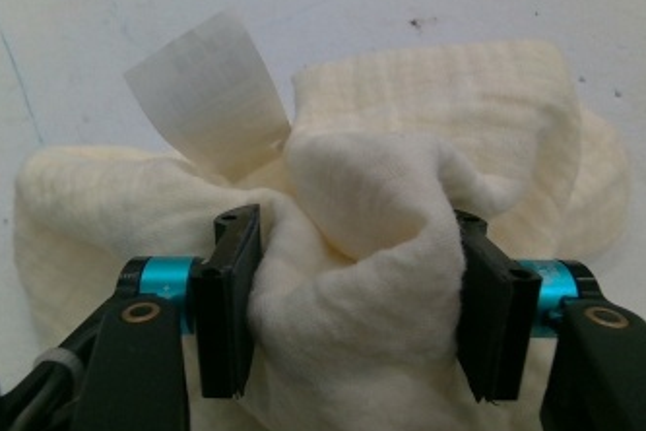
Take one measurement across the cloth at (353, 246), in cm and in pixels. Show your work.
Real span ~ 18.0 cm
Edges: (16, 246), (602, 246)
Span in pixels = 602 - 16 = 586 px
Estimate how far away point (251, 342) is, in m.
0.085
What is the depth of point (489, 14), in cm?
19.6
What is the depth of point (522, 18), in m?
0.194
